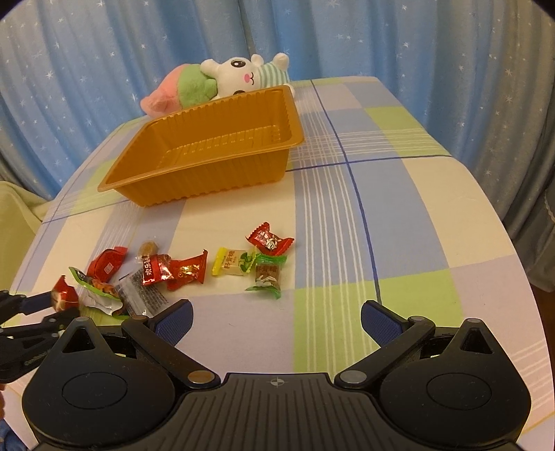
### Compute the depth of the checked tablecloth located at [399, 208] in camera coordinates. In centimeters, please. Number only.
26.1

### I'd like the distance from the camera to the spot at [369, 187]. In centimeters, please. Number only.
29.0

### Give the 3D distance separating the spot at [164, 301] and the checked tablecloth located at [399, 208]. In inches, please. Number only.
10.3

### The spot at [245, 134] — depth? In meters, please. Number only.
0.417

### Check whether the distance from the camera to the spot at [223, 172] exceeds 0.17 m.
Yes

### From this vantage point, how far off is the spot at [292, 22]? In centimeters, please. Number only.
53.8

